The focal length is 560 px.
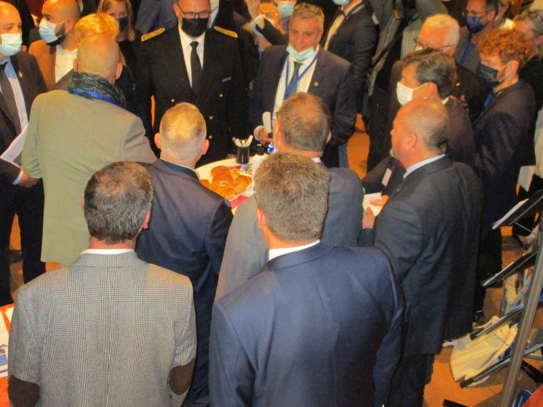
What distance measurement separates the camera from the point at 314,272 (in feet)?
5.70

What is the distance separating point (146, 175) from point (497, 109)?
249cm

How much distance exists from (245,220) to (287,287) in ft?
1.94

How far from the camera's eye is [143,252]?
2481mm

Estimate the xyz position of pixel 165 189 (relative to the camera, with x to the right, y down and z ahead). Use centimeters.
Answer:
(-46, -6, 238)

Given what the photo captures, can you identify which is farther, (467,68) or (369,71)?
(369,71)

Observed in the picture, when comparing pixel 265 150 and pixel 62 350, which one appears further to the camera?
pixel 265 150

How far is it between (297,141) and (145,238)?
81cm

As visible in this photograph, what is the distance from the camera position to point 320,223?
5.75ft

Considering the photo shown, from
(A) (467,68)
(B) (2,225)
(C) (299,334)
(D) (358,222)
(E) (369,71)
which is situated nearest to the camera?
(C) (299,334)

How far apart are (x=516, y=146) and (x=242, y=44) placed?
8.23 feet

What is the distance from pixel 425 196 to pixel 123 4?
3.34 m

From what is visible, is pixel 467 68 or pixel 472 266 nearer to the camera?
pixel 472 266

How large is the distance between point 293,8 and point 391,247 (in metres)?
3.26

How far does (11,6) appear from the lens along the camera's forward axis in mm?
3270

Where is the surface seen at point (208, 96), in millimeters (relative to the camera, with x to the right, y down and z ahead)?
(-465, -787, 4077)

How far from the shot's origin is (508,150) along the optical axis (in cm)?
351

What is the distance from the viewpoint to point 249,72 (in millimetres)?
5013

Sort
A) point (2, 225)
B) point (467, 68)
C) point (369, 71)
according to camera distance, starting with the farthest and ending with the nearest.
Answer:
point (369, 71)
point (467, 68)
point (2, 225)

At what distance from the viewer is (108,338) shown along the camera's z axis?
5.79ft

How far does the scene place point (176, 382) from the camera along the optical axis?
198cm

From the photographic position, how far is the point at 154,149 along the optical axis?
4874mm

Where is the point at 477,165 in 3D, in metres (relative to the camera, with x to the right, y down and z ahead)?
(1.30, -0.24, 3.57)
